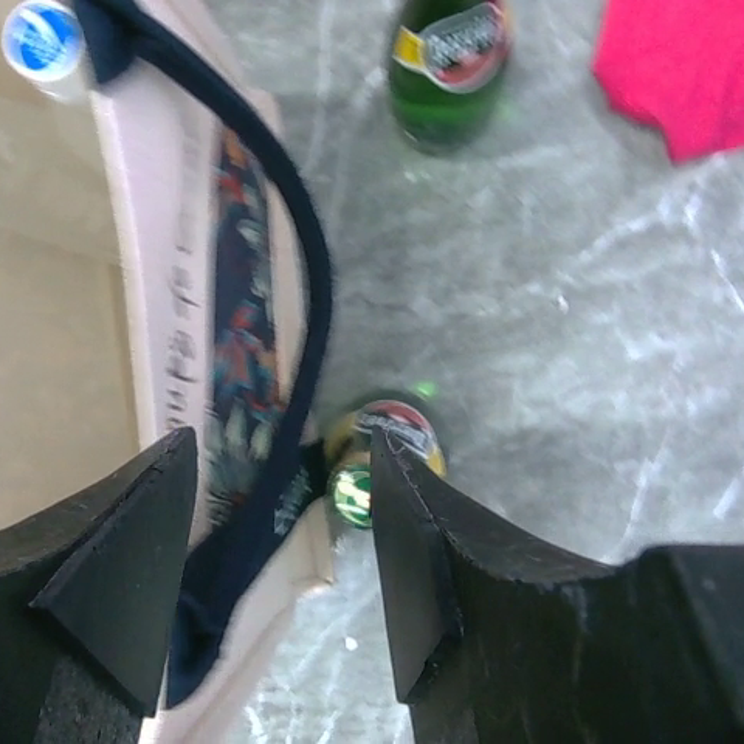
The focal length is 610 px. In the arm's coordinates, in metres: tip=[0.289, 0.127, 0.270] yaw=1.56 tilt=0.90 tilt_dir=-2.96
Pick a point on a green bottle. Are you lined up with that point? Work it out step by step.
Green bottle: pixel (402, 411)
Spot straight below the gripper: (366, 407)
Offset right in the image ≈ 0.018 m
Offset up in the image ≈ -0.002 m
Image right, in the arm's axes = (cos(yaw), sin(yaw)) = (cos(1.56), sin(1.56)) = (0.011, 1.000)
Image up, in the arm's axes = (-sin(yaw), cos(yaw)) = (-1.000, 0.011)
Move = offset right * image right + offset up * image up = 0.018 * (0.011, 1.000) + (-0.002) * (-1.000, 0.011) = (0.002, 0.018) m
New position = tip + move = (0.289, 0.127) + (0.002, 0.018) = (0.291, 0.145) m
Length of the move = sqrt(0.002^2 + 0.018^2) = 0.018 m
Lined up (within 0.02 m)? 0.018 < 0.02, so yes
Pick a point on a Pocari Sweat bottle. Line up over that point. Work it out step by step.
Pocari Sweat bottle: pixel (44, 50)
Spot straight below the gripper: (366, 407)
Offset right in the image ≈ -0.105 m
Offset up in the image ≈ 0.137 m
Image right, in the arm's axes = (cos(yaw), sin(yaw)) = (cos(1.56), sin(1.56)) = (0.011, 1.000)
Image up, in the arm's axes = (-sin(yaw), cos(yaw)) = (-1.000, 0.011)
Move = offset right * image right + offset up * image up = -0.105 * (0.011, 1.000) + 0.137 * (-1.000, 0.011) = (-0.138, -0.103) m
New position = tip + move = (0.289, 0.127) + (-0.138, -0.103) = (0.151, 0.024) m
Length of the move = sqrt((-0.138)^2 + (-0.103)^2) = 0.172 m
Lined up to begin with (within 0.02 m)? 0.172 >= 0.02, so no
